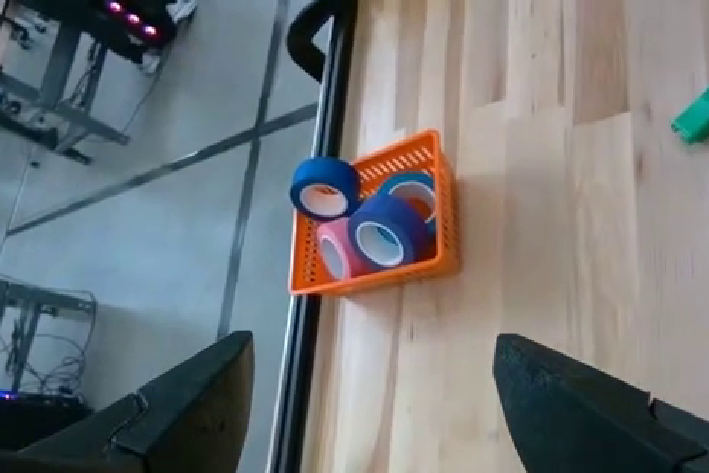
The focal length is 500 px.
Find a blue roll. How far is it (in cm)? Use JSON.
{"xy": [324, 193], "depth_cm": 43.8}
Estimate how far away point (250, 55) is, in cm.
248.7
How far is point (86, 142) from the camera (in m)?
3.716
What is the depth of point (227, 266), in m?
2.097
